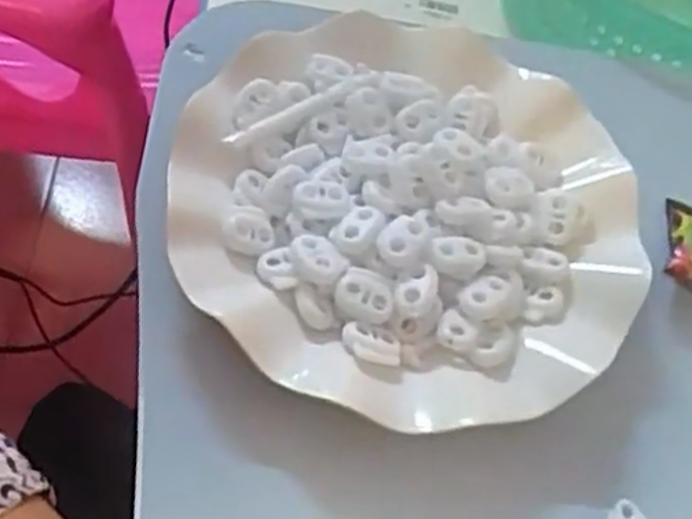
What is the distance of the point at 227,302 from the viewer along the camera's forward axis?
1.031 ft

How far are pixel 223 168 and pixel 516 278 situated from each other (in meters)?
0.119

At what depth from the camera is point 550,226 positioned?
1.189 ft

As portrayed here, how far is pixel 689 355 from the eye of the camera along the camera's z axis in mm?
369

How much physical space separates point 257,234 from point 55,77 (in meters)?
0.387

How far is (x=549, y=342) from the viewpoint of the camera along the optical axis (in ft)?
1.118

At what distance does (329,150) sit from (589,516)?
0.165 metres

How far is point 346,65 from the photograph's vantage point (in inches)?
14.98

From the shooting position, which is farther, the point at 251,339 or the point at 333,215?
the point at 333,215

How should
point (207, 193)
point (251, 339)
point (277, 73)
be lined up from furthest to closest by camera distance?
1. point (277, 73)
2. point (207, 193)
3. point (251, 339)

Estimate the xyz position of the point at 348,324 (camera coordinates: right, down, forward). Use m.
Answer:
(0.000, 0.023, 0.324)

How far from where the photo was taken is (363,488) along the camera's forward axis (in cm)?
30.9

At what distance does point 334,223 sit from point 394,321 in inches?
1.68

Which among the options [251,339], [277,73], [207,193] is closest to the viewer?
[251,339]

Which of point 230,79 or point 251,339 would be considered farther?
point 230,79

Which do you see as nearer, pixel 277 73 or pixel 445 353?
pixel 445 353

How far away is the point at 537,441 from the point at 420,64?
16.5cm

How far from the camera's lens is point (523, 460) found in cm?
31.8

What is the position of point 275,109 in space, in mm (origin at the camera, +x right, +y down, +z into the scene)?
(-29, -61, 363)

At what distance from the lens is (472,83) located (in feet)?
1.289

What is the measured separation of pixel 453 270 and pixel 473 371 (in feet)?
0.122

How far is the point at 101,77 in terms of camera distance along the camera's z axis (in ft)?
1.947

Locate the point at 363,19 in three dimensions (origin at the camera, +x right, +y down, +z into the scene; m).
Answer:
(0.007, -0.103, 0.384)
